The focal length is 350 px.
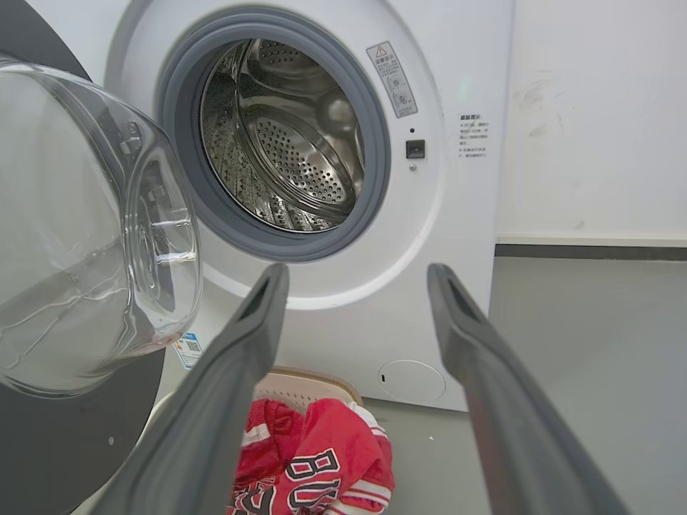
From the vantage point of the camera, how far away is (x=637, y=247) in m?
0.956

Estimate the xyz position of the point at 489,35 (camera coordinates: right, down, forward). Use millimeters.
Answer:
(140, -215, 330)

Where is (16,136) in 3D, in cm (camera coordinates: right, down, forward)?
(-24.0, -8.9, 25.2)

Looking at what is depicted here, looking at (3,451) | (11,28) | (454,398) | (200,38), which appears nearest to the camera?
(3,451)

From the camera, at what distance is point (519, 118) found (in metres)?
0.882

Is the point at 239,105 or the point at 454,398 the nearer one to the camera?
the point at 454,398

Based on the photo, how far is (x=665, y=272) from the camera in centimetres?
90.3

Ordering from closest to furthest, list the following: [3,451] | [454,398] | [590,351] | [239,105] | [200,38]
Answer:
[3,451], [200,38], [454,398], [590,351], [239,105]

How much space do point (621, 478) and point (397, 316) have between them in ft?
1.386

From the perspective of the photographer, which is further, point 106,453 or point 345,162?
point 345,162

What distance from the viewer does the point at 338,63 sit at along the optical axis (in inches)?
15.73

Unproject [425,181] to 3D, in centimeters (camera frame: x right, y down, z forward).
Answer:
(10.2, -9.6, 43.7)

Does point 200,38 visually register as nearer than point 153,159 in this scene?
No

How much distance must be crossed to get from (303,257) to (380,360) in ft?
0.723

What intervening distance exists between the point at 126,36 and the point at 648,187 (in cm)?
116.6

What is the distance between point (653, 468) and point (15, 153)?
86.6 centimetres

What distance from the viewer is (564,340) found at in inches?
30.04

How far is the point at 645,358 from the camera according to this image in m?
0.689

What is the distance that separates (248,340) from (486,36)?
377mm

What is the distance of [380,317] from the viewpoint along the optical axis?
1.805 feet

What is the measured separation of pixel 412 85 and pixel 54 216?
360 mm

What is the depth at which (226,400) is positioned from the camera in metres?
0.071

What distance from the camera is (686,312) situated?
77.5 cm
